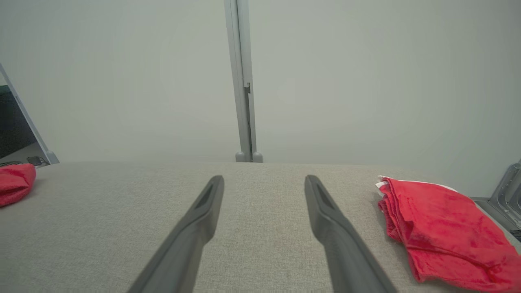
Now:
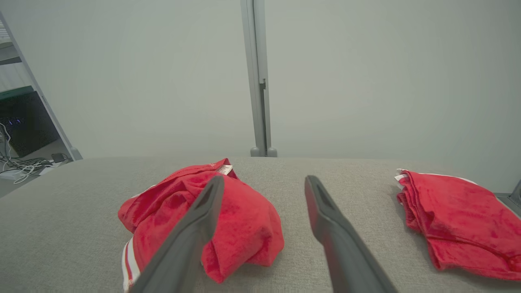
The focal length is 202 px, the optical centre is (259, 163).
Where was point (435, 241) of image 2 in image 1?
[415, 252]
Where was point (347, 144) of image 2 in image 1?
[332, 149]
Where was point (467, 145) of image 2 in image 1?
[447, 150]
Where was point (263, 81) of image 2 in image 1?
[247, 85]
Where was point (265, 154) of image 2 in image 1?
[251, 158]
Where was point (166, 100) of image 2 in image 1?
[148, 103]
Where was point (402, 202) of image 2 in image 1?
[383, 210]
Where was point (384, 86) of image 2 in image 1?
[367, 92]
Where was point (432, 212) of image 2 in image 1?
[411, 222]
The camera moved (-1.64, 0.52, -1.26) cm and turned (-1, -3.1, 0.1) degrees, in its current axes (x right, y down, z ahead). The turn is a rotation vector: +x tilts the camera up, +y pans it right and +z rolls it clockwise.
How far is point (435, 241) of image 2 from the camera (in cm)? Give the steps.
Same point in image 1: (415, 252)
Lens distortion: too large to triangulate
Estimated depth: about 22.5 cm
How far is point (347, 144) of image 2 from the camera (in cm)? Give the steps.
Same point in image 1: (332, 149)
Lens distortion: small
Corrected for the turn = (332, 149) rotated by (1, 3.1, -0.1) degrees = (345, 145)
Disparity in x = 345 - 347 = -2 px, too small to triangulate
Estimated depth: about 75.6 cm
